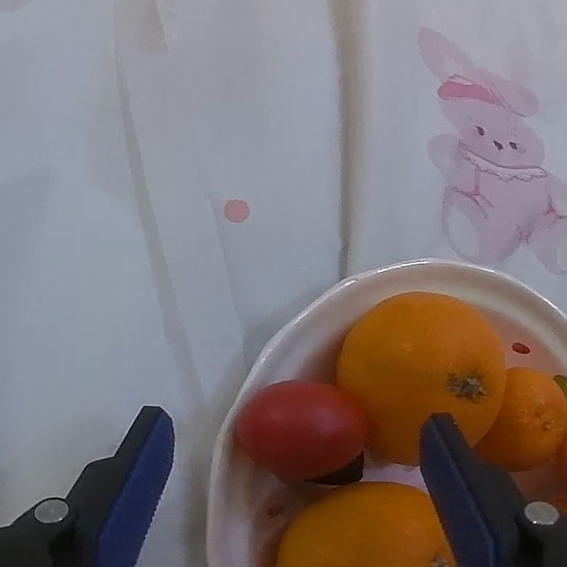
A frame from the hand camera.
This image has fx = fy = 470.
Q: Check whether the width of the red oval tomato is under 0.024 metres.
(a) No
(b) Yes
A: a
